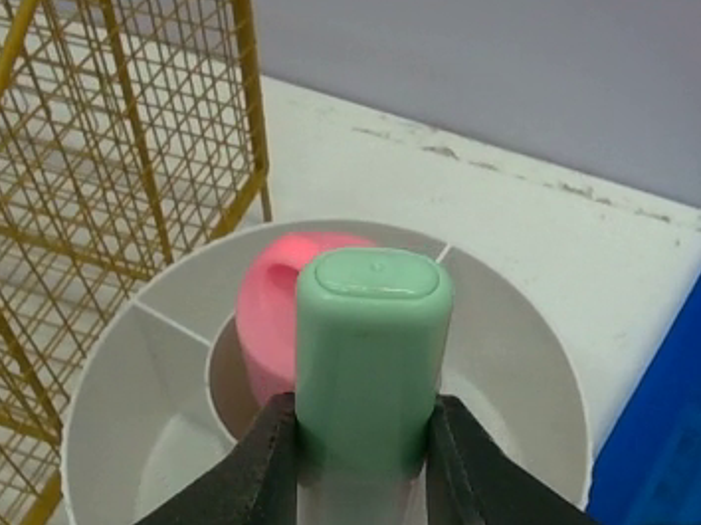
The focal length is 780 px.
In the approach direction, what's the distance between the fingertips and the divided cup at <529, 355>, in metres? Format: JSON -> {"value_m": 0.070}
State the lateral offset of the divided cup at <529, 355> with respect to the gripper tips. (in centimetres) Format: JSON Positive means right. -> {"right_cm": 5.3}
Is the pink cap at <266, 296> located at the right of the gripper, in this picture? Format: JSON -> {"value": false}
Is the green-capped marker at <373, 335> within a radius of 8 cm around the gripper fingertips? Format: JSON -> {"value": true}
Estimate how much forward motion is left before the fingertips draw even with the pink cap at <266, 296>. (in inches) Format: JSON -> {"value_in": 1.3}
